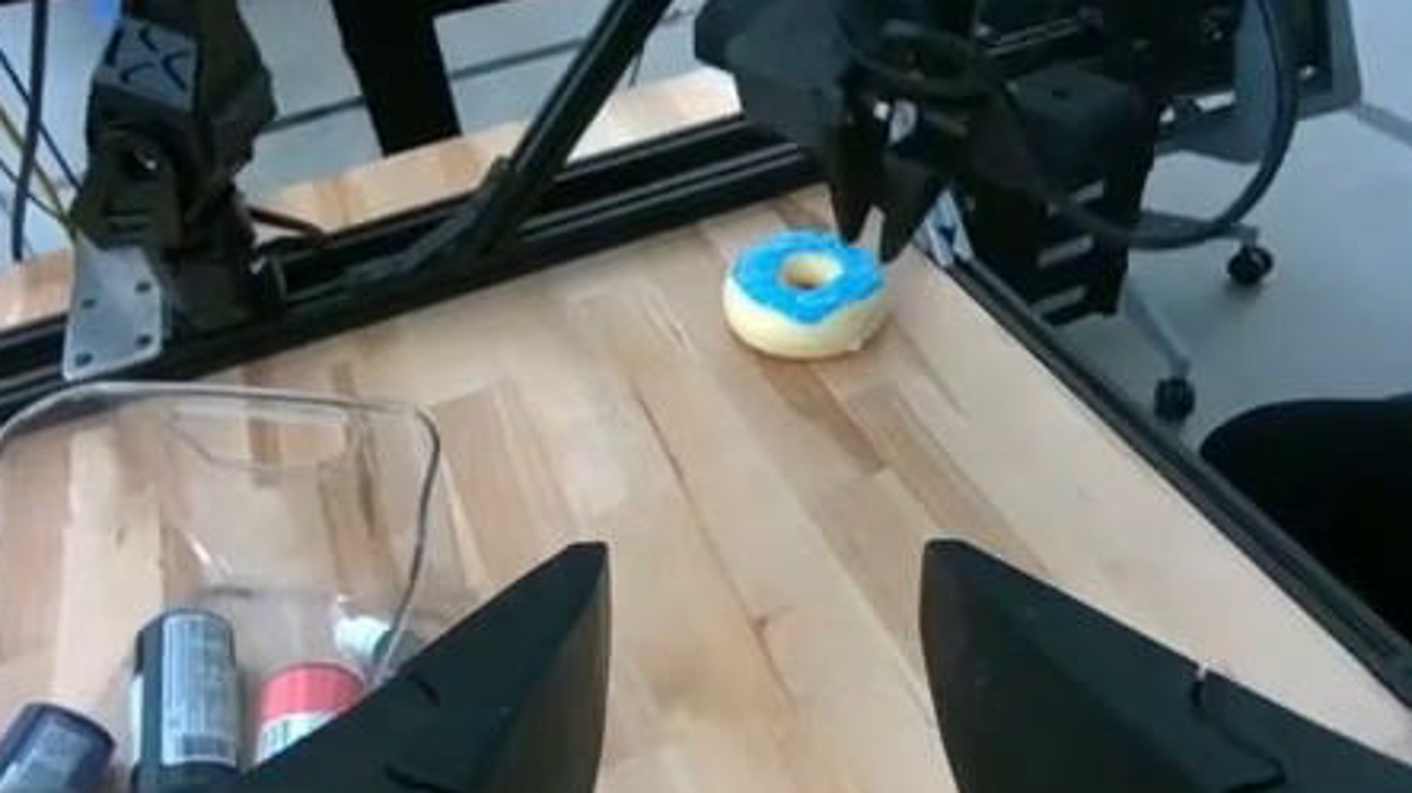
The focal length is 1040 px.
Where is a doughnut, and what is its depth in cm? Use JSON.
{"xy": [807, 297], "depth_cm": 49.9}
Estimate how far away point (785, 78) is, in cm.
38.3
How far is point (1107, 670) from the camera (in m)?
0.08
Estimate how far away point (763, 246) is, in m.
0.53
